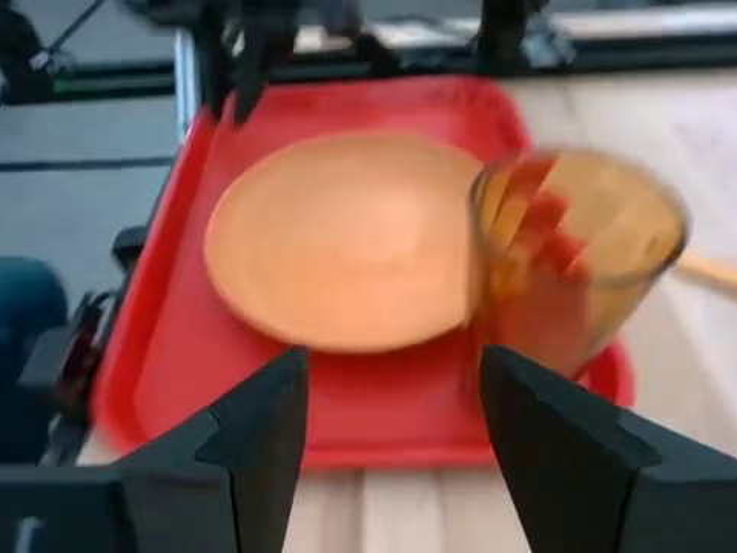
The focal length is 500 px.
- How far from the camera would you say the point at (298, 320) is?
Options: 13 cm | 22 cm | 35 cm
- 35 cm
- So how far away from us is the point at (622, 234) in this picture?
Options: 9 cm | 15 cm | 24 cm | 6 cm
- 24 cm
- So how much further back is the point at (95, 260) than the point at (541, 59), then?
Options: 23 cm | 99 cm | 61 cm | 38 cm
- 99 cm
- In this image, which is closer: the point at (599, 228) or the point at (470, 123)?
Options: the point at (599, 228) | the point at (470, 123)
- the point at (599, 228)
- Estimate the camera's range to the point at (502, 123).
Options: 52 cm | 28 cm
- 52 cm
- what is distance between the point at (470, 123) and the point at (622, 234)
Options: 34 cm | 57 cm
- 34 cm
